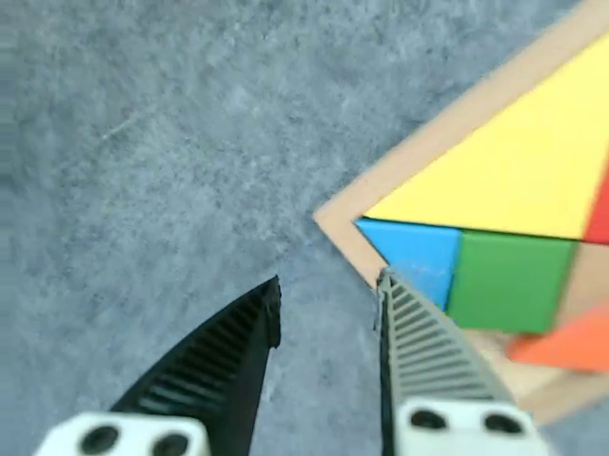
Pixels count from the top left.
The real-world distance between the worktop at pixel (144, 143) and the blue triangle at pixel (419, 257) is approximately 102 millimeters.
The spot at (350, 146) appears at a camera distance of 143 millimeters.
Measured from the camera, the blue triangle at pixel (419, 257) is 144 millimeters away.
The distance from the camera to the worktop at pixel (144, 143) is 150 millimeters.
